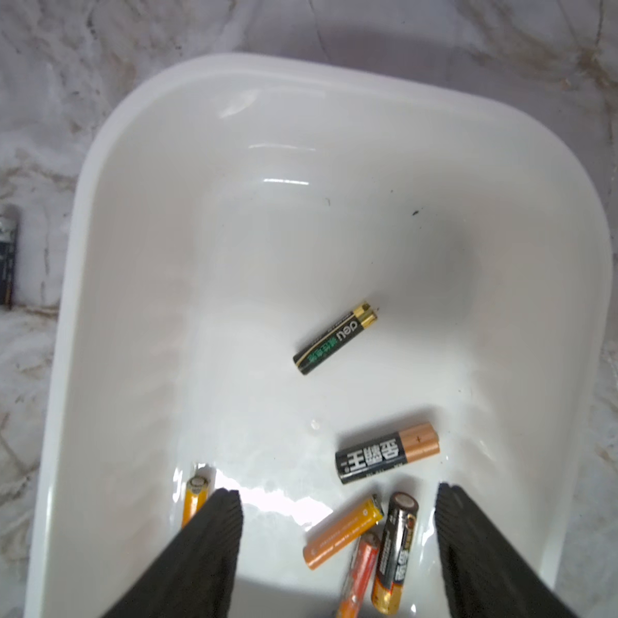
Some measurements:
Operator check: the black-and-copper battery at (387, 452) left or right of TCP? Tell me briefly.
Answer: Right, no doubt.
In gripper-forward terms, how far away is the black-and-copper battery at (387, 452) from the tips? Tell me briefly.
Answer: The black-and-copper battery at (387, 452): 56 mm.
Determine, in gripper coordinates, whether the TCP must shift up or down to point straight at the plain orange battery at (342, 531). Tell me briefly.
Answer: Go down.
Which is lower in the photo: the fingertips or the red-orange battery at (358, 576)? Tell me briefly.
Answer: In the photo, the red-orange battery at (358, 576) appears lower than the fingertips.
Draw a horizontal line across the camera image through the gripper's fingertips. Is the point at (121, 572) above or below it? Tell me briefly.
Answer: In the camera image, the point at (121, 572) is below the gripper's fingertips.
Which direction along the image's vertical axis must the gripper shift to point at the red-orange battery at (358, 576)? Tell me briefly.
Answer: Looks like down.
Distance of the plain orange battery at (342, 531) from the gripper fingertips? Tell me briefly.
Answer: 89 mm, roughly.
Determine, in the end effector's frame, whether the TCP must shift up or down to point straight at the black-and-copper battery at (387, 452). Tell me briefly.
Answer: You'd move down.
